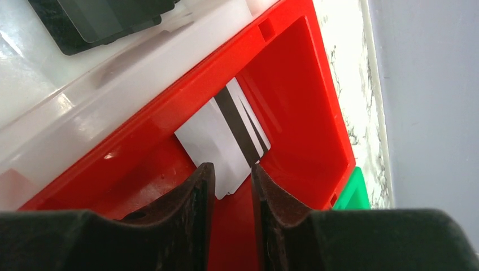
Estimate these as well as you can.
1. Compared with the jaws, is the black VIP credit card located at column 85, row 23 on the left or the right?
left
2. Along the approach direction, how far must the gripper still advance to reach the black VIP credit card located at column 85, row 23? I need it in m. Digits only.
0.032
